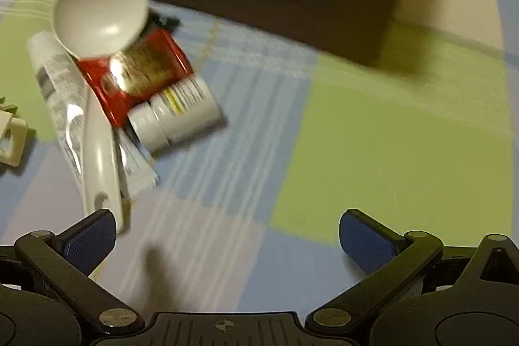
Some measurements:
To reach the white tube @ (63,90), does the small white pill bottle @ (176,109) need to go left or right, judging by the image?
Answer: Left.
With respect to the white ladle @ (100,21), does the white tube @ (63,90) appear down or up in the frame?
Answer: Down.
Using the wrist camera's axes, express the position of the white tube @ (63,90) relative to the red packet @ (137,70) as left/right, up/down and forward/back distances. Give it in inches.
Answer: 2.0in to the left / 0.4in down / 0.3in forward.
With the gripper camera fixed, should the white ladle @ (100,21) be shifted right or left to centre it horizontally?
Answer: Right.
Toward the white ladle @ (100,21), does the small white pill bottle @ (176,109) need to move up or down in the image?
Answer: Up.
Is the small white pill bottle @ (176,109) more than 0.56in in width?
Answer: Yes.
